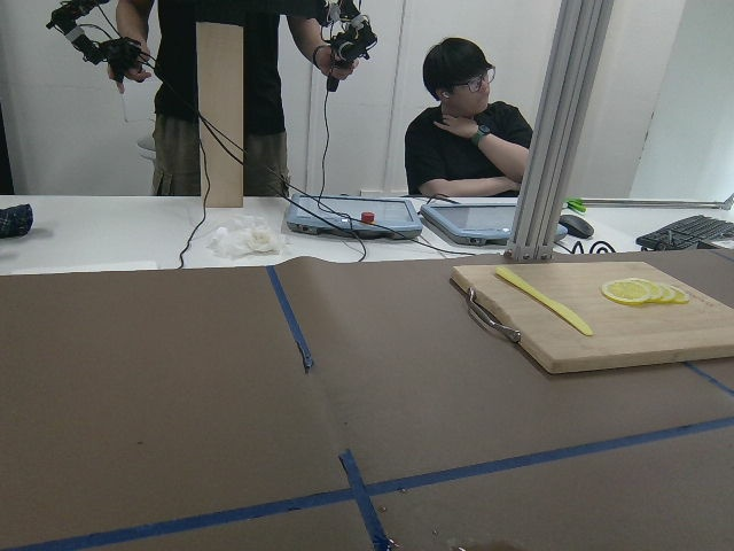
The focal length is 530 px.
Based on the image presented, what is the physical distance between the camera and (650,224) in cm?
149.0

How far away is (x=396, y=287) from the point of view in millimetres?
688

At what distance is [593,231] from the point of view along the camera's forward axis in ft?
4.288

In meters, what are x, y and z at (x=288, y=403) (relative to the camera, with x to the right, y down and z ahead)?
(-0.067, 0.105, 0.451)

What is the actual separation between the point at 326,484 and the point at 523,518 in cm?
13.6

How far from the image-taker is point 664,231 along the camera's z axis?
1.367 m

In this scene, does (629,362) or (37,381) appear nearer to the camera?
(37,381)

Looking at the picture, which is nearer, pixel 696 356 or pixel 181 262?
pixel 696 356

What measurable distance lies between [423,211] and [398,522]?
1.016m

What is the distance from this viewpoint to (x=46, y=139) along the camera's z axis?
7.019 feet

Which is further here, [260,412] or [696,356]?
[696,356]

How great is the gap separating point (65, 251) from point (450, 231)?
0.758 metres

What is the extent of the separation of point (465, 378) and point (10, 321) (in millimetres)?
448

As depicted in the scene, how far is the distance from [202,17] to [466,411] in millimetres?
1007

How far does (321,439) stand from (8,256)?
2.514 feet

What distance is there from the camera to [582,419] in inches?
18.43

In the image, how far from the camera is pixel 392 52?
252.6 centimetres

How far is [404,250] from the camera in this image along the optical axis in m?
1.106

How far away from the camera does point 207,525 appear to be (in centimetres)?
33.2

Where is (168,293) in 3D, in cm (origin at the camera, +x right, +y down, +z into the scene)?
(-22.8, 1.7, 61.0)

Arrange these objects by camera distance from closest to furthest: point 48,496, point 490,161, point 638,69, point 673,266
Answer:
point 48,496 → point 673,266 → point 490,161 → point 638,69

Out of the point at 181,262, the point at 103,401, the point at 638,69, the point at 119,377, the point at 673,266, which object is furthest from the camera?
the point at 638,69

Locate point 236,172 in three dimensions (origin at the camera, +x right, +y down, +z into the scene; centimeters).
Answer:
(-30.2, -24.4, 123.2)
